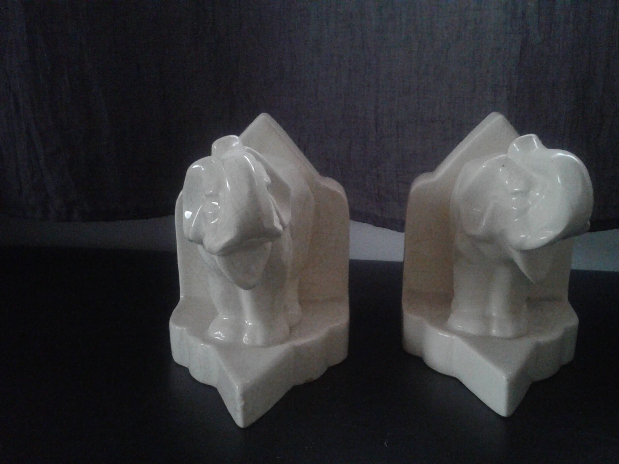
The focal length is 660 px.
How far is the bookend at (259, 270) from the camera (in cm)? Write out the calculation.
Edges: (259, 116), (259, 416)
Real size ≈ 18.0 cm
Apparent size = 416 − 116 = 300 px
Depth = focal length × real size ÷ apparent size = 660 × 18.0 ÷ 300 = 39.6 cm
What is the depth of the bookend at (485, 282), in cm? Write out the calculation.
Edges: (509, 122), (477, 397)
Real size ≈ 17.0 cm
Apparent size = √((509 − 477)² + (397 − 122)²) = 277 px
Depth = focal length × real size ÷ apparent size = 660 × 17.0 ÷ 277 = 40.5 cm
